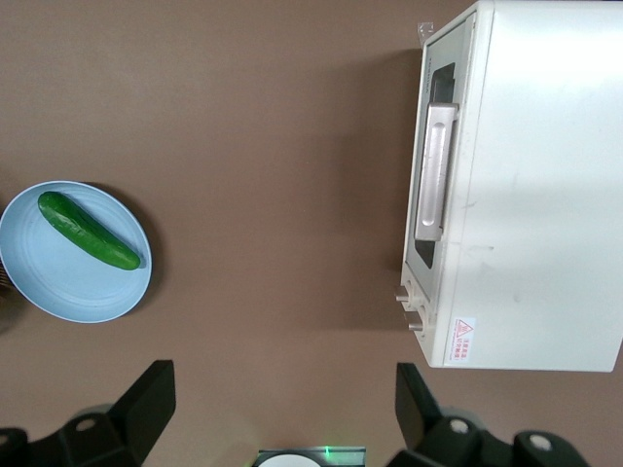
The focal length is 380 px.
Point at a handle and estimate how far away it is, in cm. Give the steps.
Pixel: (442, 114)
Opposite edges: (425, 239), (443, 103)
Span in the image = √((443 − 425)² + (239 − 103)²) = 137 px
Real span ≈ 13.2 cm
Distance from the camera = focal length × real span / span in the image = 380 × 13.2 / 137 = 36.6 cm
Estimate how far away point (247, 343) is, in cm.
63.0
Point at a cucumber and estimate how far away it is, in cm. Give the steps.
Pixel: (68, 218)
Opposite edges: (39, 196), (133, 269)
Span in the image = √((133 − 39)² + (269 − 196)²) = 119 px
Real span ≈ 16.2 cm
Distance from the camera = focal length × real span / span in the image = 380 × 16.2 / 119 = 51.7 cm
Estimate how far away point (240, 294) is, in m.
0.60
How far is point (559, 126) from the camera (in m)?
0.33
